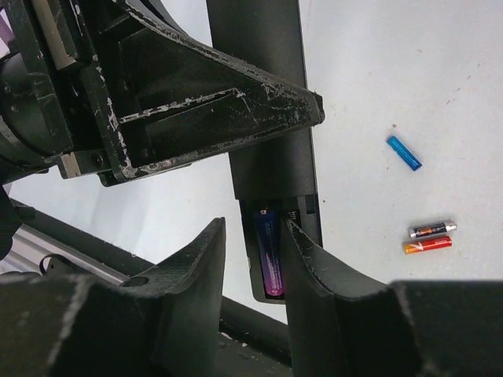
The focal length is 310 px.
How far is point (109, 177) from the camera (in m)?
0.134
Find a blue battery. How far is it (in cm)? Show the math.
Position in the image: (404, 152)
Endpoints: (388, 136), (418, 168)
Size in the image = √((418 − 388)² + (168 − 136)²) = 44 px
Physical size ≈ 4.4 cm
Distance from the camera = focal length × physical size ÷ size in the image = 310 × 4.4 ÷ 44 = 31.0 cm
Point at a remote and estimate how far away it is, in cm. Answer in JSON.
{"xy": [273, 169], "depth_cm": 13.5}
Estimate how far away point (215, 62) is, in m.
0.122
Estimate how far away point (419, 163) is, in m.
0.312
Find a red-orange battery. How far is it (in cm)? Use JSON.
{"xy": [427, 247], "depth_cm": 30.1}
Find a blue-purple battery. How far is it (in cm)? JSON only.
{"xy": [269, 255], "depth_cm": 14.3}
